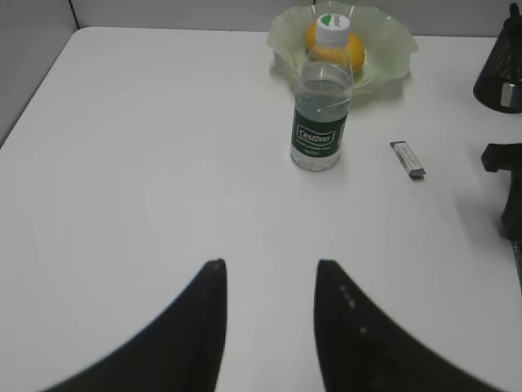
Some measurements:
**Switching this landscape shot to portrait by rotating it 90 degrees to the right, is the eraser below or above the bottle at [322, 107]?**
below

**From the camera's view, to which side is the gripper displaced from the bottle at [322, 107], left or right?**
left

**Suppose the image is cut in two down the middle and only the right piece is saved. Is the eraser in the saved piece?**
yes

